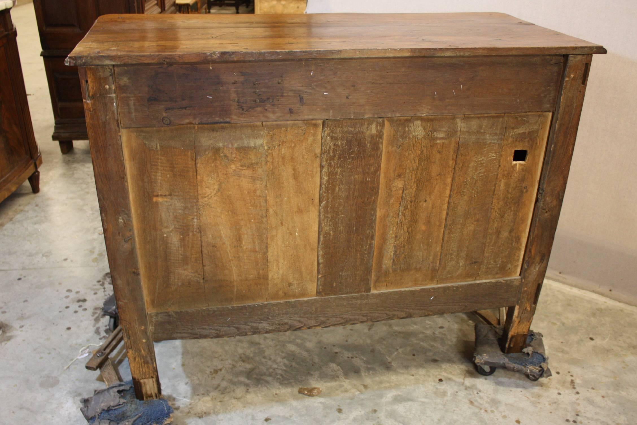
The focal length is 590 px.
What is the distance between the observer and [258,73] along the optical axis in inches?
59.6

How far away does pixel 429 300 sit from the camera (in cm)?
193

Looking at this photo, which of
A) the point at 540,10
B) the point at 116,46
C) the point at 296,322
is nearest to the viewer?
the point at 116,46

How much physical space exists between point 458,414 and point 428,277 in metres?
0.44

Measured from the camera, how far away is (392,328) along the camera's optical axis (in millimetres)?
2232

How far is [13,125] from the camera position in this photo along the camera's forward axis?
2.87 metres

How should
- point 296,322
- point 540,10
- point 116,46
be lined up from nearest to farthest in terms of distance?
1. point 116,46
2. point 296,322
3. point 540,10

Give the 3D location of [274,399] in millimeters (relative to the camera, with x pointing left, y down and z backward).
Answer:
(142, 601, -1897)

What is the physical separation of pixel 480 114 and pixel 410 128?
209 mm

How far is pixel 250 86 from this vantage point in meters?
1.52

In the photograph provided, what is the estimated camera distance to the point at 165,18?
1.92 metres

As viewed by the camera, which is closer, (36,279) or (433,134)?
(433,134)

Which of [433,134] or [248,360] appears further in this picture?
[248,360]

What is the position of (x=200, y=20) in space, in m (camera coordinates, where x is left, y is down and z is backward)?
(0.38, -0.61, -1.89)

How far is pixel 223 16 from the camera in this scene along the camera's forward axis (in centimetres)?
199

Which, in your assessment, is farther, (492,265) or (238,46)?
(492,265)

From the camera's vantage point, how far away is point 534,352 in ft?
6.68

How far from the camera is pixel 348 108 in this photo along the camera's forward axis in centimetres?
160

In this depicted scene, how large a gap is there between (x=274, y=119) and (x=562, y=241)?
1502 millimetres

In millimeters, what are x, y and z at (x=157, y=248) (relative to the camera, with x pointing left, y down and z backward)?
(459, 102, -1681)

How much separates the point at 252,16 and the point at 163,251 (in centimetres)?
84

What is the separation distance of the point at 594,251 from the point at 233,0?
6.11 metres

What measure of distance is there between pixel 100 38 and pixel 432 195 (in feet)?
3.41
